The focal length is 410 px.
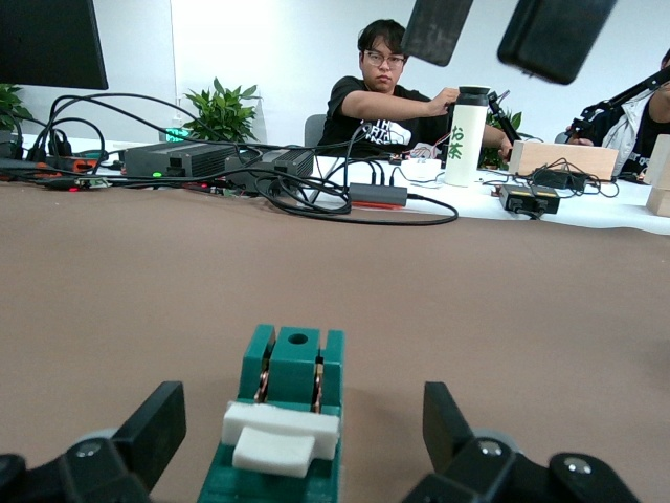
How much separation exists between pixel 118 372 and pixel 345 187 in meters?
0.478

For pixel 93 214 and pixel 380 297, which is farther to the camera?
pixel 93 214

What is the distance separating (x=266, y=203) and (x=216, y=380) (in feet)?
1.355

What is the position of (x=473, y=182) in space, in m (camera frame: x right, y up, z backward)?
(0.335, 0.181, -1.000)

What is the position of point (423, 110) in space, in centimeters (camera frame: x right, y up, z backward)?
(30.6, 52.1, -144.6)

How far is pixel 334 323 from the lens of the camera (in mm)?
293

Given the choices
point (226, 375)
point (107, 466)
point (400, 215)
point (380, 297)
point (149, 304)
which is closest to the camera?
point (107, 466)

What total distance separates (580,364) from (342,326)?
0.158m

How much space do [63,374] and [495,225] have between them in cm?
52.9

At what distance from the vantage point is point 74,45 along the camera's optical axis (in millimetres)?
704

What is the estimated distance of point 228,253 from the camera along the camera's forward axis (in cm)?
40.8

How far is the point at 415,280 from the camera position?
376mm

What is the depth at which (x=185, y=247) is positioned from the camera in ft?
1.352

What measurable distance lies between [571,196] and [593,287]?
60.8cm

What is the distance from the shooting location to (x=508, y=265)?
1.406 ft

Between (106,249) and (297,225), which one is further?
(297,225)

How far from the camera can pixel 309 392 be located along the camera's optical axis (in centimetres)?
16.3

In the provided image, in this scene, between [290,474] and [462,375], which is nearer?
[290,474]

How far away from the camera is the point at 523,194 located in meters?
0.719

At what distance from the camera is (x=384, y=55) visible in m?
1.574

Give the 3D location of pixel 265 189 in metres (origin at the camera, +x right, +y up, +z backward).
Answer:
(-0.114, 0.106, -0.640)

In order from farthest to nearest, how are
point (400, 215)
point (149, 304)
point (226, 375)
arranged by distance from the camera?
1. point (400, 215)
2. point (149, 304)
3. point (226, 375)

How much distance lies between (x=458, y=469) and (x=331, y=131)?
66.65 inches
